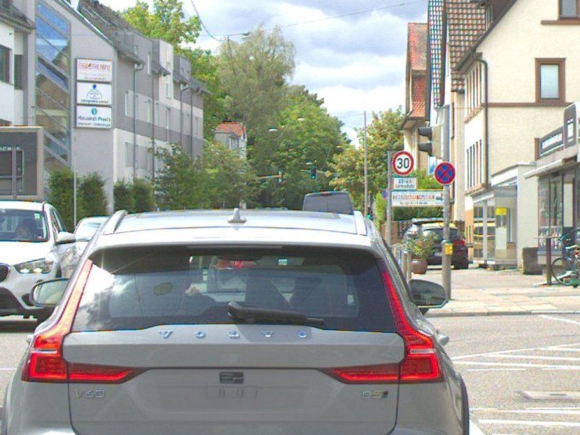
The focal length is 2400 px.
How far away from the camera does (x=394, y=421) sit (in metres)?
8.69

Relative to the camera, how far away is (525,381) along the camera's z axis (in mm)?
20454

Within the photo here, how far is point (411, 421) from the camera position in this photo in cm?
870

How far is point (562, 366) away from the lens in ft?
73.5

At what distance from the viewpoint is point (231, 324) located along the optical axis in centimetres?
1090

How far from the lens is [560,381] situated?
67.6 ft

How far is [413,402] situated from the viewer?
342 inches

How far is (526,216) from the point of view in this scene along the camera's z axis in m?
75.9
